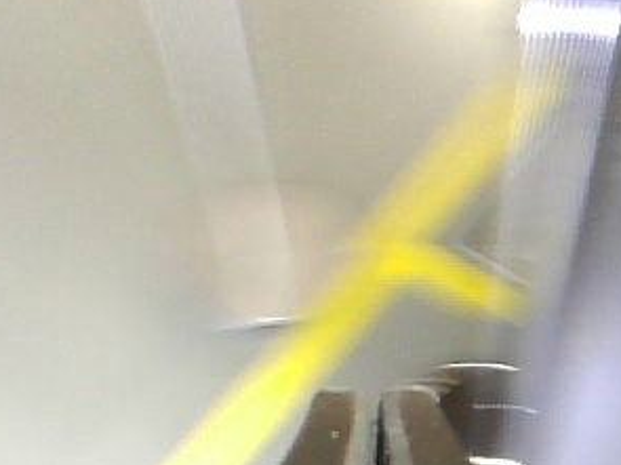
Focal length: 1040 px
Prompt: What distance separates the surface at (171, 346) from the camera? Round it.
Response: approximately 1.2 m

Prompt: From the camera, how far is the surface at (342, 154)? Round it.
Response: approximately 1.3 m

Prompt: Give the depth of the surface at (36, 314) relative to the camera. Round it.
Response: approximately 1.3 m

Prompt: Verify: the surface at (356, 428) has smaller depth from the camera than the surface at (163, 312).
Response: yes

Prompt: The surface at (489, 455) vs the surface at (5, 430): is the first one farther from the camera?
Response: no

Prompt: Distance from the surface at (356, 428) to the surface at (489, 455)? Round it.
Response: approximately 0.3 m

